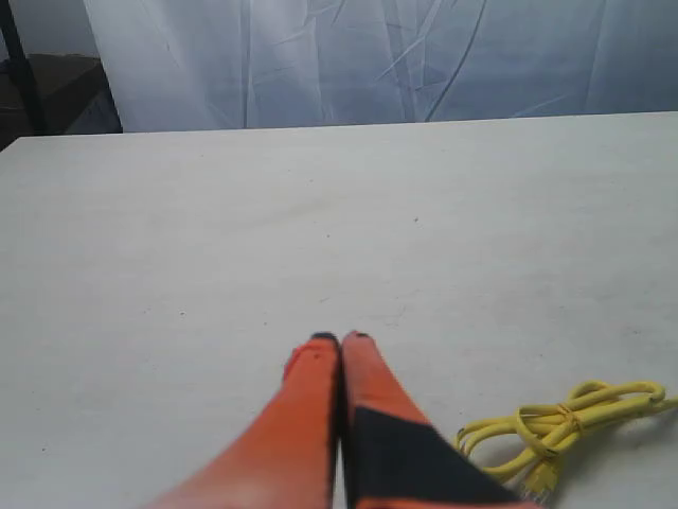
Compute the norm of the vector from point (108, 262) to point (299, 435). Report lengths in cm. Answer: Roughly 41.3 centimetres.
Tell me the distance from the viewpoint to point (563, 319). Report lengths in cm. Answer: Its depth is about 36.3 centimetres.
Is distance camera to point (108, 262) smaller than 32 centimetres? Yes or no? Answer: No
